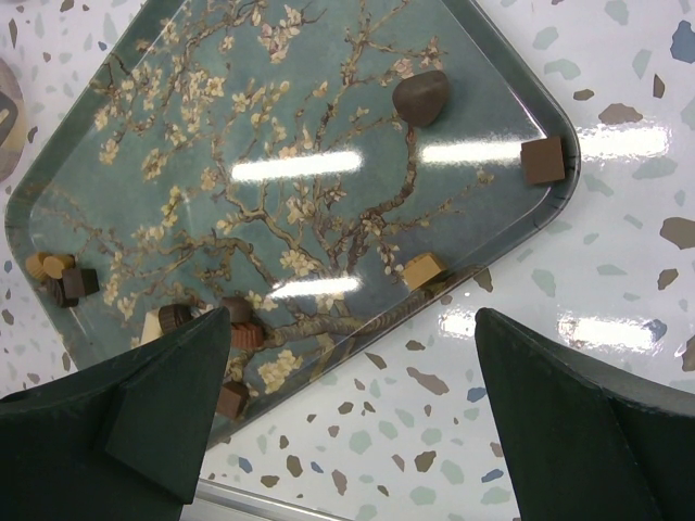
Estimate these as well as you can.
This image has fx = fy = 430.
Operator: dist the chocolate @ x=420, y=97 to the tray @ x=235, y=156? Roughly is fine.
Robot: 6 inches.
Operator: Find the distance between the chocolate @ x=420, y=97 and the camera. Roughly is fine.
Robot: 10 inches.
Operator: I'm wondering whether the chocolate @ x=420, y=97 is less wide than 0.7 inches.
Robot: No.
